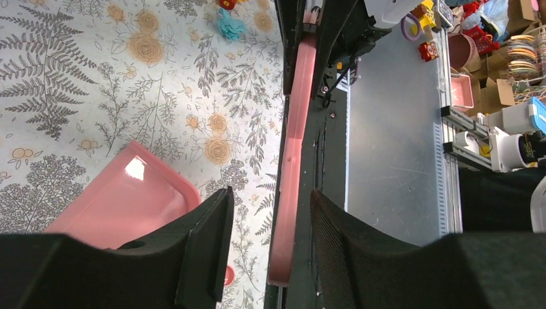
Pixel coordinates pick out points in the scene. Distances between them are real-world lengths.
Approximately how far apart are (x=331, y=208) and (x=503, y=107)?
9.910 ft

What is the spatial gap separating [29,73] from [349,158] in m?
0.505

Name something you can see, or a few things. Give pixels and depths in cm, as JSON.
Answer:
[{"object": "handle", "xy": [287, 187], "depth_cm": 13.4}]

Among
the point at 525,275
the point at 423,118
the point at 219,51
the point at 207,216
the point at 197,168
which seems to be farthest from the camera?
the point at 423,118

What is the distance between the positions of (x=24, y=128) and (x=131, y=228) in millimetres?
157

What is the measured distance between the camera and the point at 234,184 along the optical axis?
0.420 m

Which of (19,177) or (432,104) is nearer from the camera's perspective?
(19,177)

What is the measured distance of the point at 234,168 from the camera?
424 mm

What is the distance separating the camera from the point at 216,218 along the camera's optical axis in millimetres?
105

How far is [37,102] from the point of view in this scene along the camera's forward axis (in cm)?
30.7

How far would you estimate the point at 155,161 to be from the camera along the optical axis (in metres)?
0.349

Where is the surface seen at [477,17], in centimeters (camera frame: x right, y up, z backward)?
(197.1, 136.3, -265.6)

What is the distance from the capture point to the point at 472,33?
2591mm

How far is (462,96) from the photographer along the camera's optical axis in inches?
85.40

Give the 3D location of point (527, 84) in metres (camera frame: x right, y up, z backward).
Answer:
(2.245, 0.645, -2.428)

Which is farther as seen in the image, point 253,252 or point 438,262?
point 253,252

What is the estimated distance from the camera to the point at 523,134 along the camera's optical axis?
34.45 inches

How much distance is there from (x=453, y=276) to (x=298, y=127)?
0.126m
